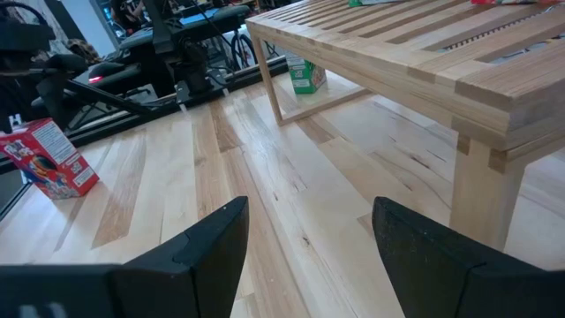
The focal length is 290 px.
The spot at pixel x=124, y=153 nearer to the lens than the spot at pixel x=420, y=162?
No
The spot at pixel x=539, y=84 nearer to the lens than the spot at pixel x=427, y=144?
Yes
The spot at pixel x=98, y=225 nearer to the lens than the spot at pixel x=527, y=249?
No
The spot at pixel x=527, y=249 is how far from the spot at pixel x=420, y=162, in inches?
I'd say 5.3 in.
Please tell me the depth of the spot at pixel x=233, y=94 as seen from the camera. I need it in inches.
The depth is 26.5 in.
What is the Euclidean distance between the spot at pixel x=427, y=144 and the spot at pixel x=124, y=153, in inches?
Straight line: 20.9 in.
